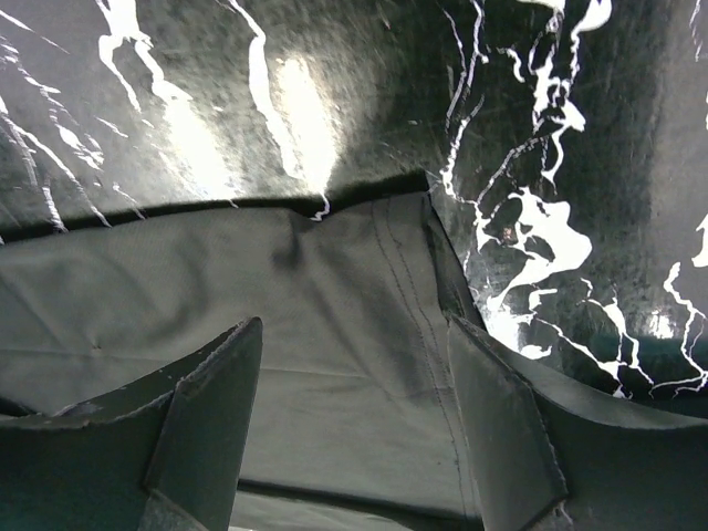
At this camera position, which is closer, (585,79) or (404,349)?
(585,79)

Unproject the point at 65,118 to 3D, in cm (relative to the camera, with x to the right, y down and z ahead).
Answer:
(-11.8, -6.1, 17.3)

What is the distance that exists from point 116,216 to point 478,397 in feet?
0.588

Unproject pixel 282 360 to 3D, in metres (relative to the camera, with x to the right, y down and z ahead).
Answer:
(-0.043, 0.050, 0.243)

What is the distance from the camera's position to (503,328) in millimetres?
190

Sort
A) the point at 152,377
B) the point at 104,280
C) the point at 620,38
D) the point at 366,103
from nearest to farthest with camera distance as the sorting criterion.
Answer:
the point at 152,377
the point at 620,38
the point at 366,103
the point at 104,280

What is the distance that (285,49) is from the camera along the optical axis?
0.137 metres

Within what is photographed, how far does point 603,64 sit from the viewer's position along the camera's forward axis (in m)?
0.120

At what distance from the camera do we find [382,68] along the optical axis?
134 mm

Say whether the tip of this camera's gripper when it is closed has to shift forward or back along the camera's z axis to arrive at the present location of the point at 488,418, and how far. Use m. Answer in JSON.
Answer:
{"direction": "back", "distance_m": 0.046}

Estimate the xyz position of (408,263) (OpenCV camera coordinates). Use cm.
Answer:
(2.1, -0.3, 18.0)

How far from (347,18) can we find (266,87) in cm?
3.6

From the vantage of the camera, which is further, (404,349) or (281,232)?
(404,349)

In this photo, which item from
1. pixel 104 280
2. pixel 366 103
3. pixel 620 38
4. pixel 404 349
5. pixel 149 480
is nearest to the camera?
pixel 149 480

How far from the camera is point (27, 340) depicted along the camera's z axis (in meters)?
0.296

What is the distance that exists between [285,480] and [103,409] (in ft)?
1.016

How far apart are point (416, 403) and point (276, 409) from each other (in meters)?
0.095

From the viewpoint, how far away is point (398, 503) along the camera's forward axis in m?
0.327

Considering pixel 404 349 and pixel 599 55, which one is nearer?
pixel 599 55

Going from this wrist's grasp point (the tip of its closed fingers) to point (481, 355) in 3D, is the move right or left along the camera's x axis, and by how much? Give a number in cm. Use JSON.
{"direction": "right", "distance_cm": 3.3}

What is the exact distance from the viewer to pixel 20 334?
294 millimetres

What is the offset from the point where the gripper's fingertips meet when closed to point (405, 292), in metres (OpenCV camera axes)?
(0.022, -0.010, 0.041)

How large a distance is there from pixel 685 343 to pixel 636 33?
12.5cm

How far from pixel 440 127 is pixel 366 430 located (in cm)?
19.7

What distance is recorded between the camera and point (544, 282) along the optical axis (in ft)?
0.559

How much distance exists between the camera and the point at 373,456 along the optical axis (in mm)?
289

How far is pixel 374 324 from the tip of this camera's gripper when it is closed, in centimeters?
6.0
